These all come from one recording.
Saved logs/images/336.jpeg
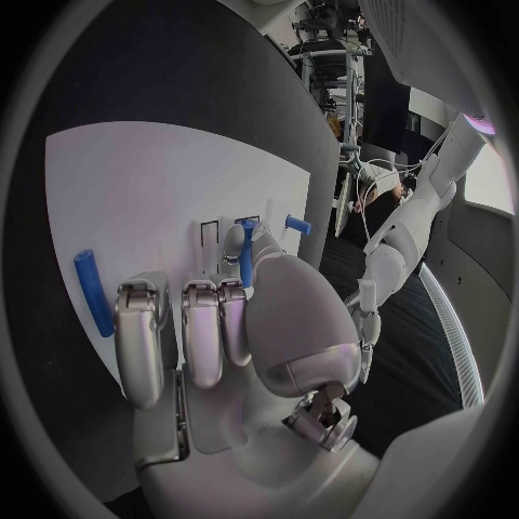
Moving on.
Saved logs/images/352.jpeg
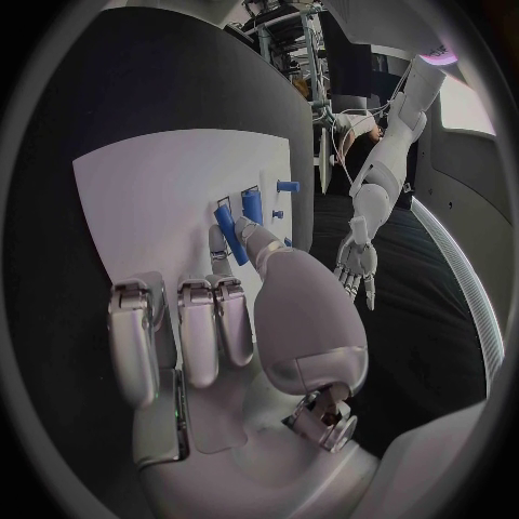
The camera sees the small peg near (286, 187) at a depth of 26.5 cm.
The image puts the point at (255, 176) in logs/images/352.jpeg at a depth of 21.7 cm.
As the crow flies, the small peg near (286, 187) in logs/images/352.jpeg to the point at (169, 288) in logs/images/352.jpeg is 24.0 cm.
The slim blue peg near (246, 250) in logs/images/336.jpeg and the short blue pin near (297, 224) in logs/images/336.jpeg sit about 12.4 cm from each other.
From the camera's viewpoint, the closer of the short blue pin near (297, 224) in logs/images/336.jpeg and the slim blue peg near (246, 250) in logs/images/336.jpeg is the slim blue peg.
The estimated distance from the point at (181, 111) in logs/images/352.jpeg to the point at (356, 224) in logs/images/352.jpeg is 33.7 cm.
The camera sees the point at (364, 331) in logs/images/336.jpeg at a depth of 25.4 cm.
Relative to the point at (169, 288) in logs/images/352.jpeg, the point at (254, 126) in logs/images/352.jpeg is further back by 7.6 cm.
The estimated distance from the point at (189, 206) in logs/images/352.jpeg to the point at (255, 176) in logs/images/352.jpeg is 12.5 cm.
